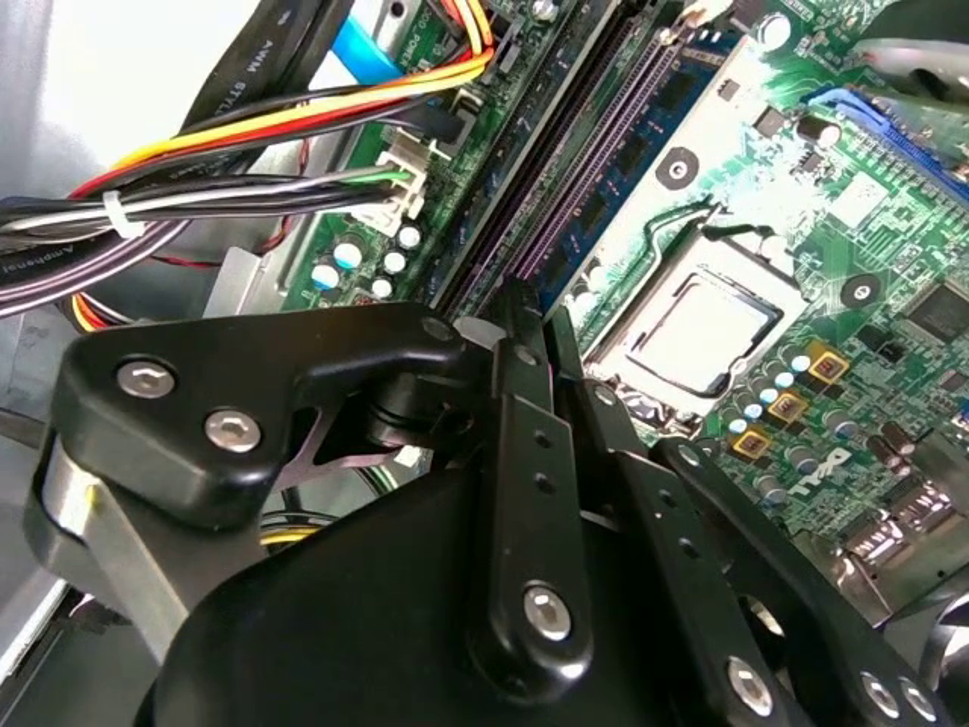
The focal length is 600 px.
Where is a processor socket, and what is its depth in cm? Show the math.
Location: (712, 311)
Endpoints: (648, 396), (756, 254)
Apparent span = sqrt((756 - 648)^2 + (396 - 254)^2) = 178 px
Real span: about 5.5 cm
Depth = focal length * real span / apparent span = 600 * 5.5 / 178 = 18.5 cm
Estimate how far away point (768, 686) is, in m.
0.068
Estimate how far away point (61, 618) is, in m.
0.163
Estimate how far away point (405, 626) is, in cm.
6.5
